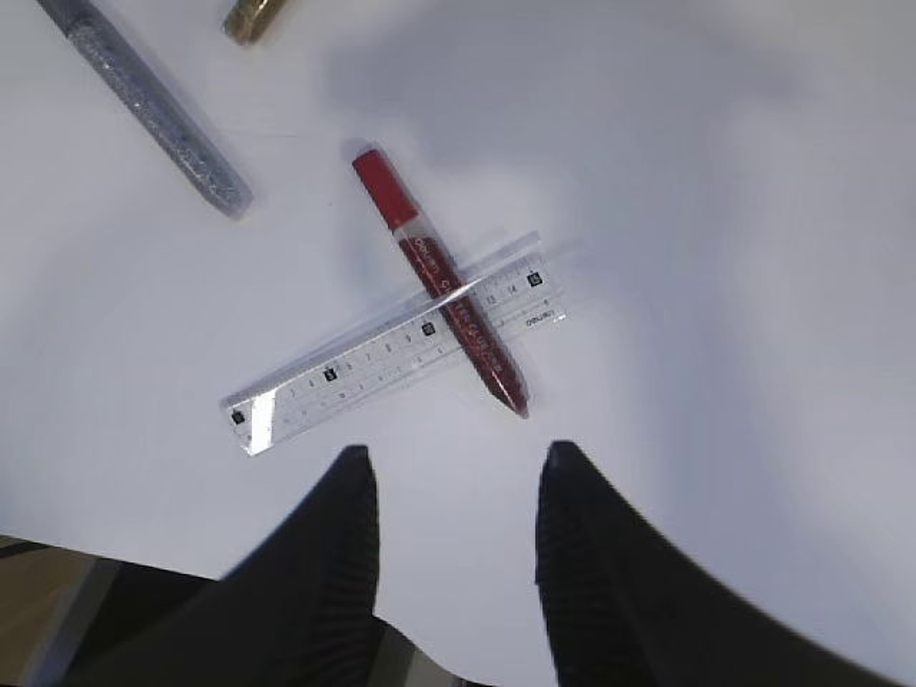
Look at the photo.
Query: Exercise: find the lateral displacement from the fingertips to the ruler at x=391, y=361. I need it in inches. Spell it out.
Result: Left by one inch.
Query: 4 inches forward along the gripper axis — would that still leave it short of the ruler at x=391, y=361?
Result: Yes.
